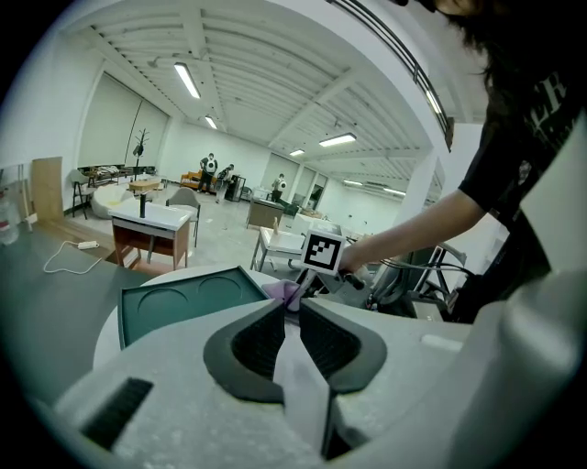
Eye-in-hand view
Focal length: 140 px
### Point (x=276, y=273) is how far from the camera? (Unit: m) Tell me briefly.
Point (x=276, y=273) appears at a camera distance of 1.39 metres.

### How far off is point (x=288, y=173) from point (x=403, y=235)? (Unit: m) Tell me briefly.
The Euclidean distance from point (x=403, y=235) to point (x=288, y=173) measures 4.88 metres.

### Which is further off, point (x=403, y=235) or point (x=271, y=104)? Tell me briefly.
For point (x=403, y=235) versus point (x=271, y=104), the deeper object is point (x=271, y=104).

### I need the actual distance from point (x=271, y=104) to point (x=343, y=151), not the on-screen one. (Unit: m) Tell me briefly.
Point (x=271, y=104) and point (x=343, y=151) are 2.43 metres apart.

